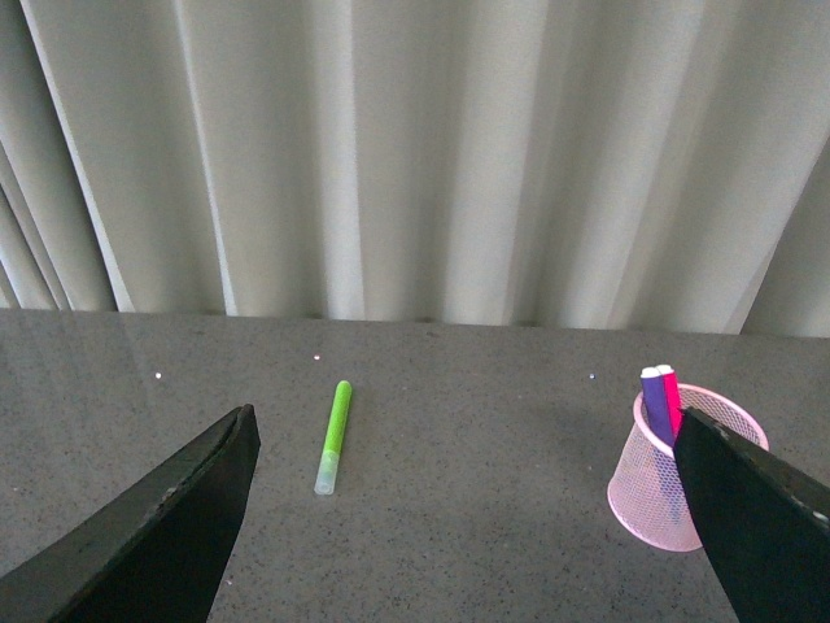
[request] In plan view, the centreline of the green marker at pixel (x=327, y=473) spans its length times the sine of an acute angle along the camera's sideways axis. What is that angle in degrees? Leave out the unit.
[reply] 1
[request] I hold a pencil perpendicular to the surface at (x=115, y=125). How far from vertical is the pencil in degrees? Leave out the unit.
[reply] 85
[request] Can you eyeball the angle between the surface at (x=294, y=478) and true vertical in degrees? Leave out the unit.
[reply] 90
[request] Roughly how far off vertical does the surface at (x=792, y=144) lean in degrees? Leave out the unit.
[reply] 4
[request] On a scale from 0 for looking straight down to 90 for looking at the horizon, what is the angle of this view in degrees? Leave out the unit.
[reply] 59
